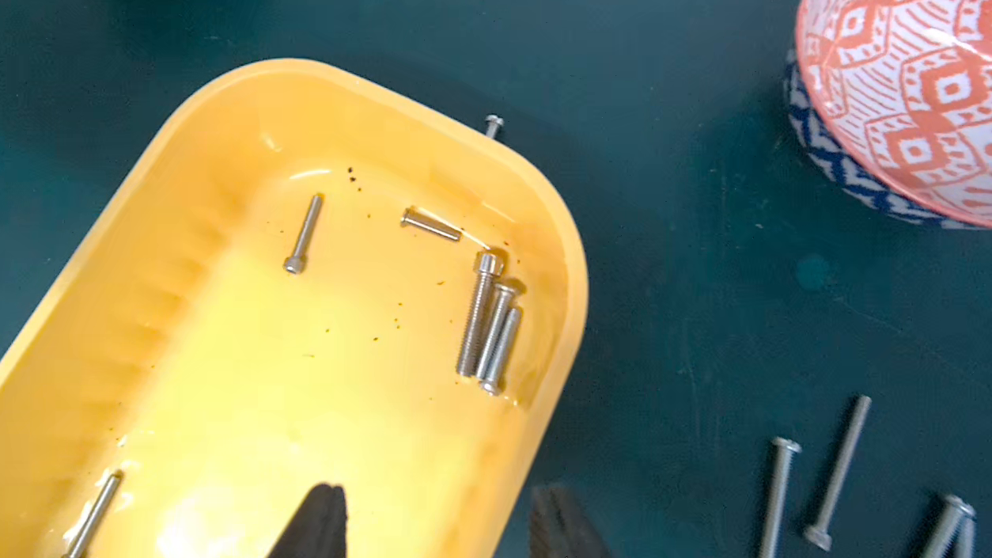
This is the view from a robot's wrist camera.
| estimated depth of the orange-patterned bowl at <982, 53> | 22 centimetres. |
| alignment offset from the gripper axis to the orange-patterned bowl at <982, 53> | 23 centimetres right / 5 centimetres up. |
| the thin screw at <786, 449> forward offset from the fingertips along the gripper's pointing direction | 8 centimetres. |
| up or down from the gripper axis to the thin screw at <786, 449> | Down. |
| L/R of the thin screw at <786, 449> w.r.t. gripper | Right. |
